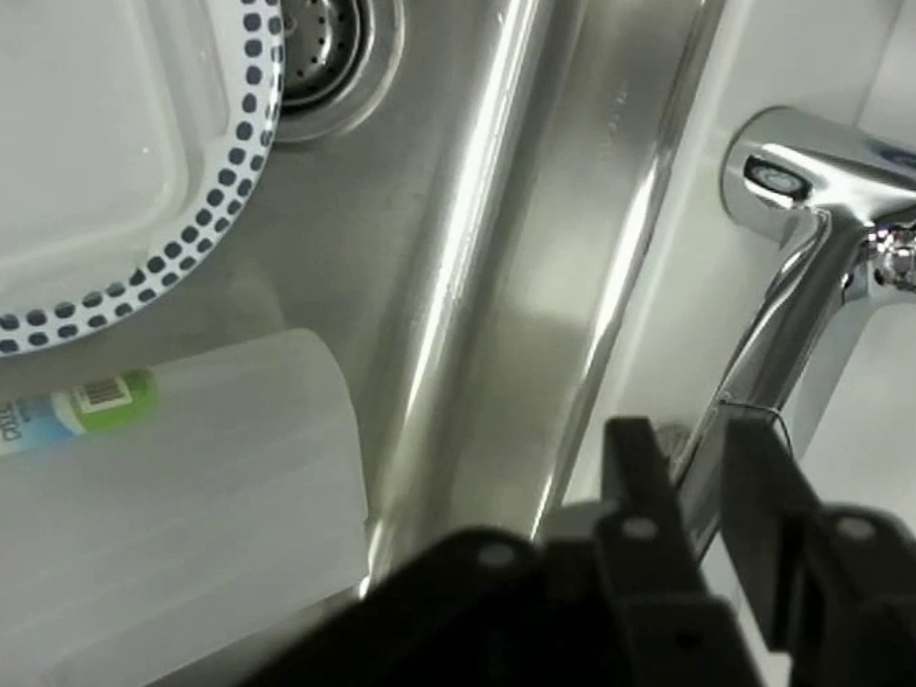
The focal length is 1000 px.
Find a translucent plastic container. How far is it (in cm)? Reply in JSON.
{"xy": [119, 516], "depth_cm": 45.1}
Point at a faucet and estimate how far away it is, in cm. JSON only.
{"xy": [903, 226], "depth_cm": 38.6}
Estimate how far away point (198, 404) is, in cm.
47.0
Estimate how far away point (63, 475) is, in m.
0.436
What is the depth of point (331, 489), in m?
0.509
